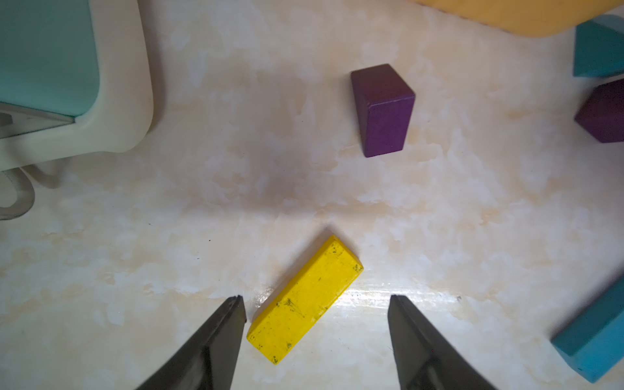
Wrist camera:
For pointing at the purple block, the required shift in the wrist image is up.
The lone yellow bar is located 5.9 cm from the end effector's fingertips.
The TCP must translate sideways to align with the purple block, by 4.0 cm to the right.
